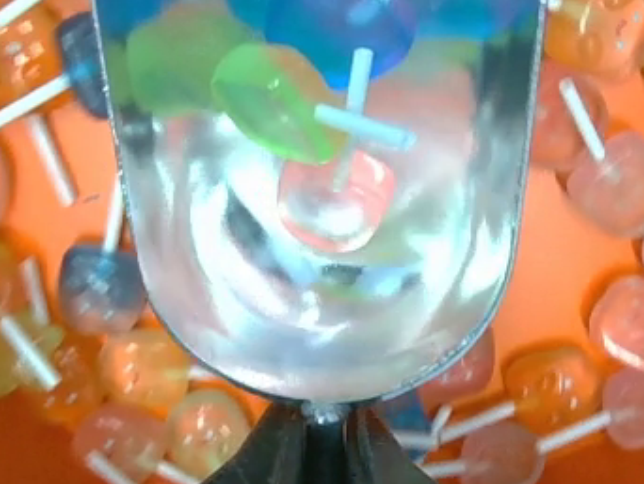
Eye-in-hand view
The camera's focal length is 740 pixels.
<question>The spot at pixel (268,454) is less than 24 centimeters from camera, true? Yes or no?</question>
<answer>yes</answer>
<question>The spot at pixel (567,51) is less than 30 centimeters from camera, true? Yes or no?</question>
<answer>yes</answer>
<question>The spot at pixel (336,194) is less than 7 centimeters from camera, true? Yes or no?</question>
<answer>no</answer>
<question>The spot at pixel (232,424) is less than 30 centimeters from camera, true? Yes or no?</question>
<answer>yes</answer>
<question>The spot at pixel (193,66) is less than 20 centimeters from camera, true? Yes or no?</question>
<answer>yes</answer>
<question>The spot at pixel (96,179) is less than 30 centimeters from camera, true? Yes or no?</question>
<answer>yes</answer>
